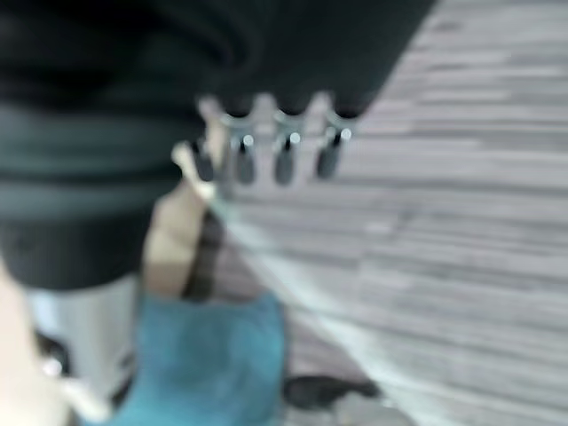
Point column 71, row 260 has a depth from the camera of 0.09 m.
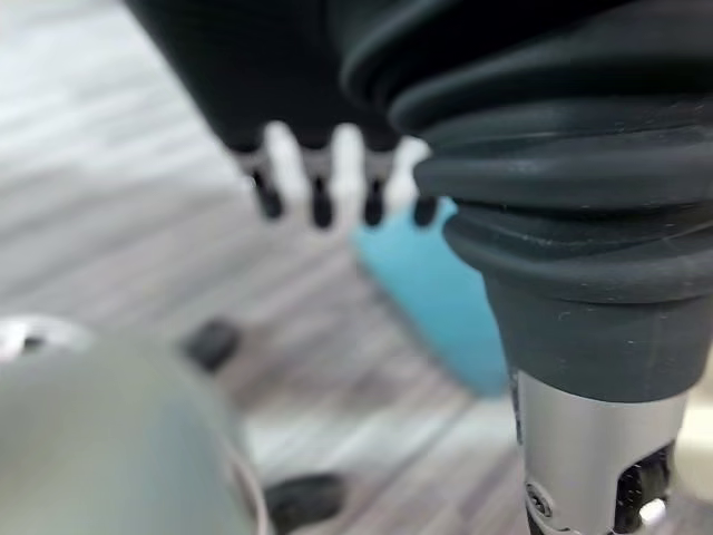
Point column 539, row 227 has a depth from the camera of 0.07 m.
